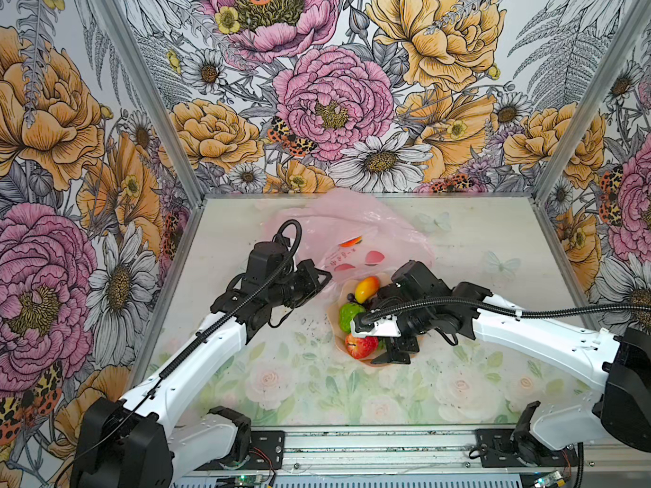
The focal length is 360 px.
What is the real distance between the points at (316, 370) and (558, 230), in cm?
90.3
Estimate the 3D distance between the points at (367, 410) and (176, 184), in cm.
88.3
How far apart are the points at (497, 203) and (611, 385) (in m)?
0.901
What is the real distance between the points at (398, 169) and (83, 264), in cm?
89.1
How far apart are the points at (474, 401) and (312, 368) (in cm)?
38.1
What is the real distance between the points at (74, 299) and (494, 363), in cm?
93.8
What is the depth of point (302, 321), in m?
0.948
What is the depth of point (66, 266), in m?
0.709
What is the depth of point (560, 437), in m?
0.597
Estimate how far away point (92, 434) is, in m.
0.404
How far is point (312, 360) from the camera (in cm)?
87.6
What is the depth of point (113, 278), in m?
0.849
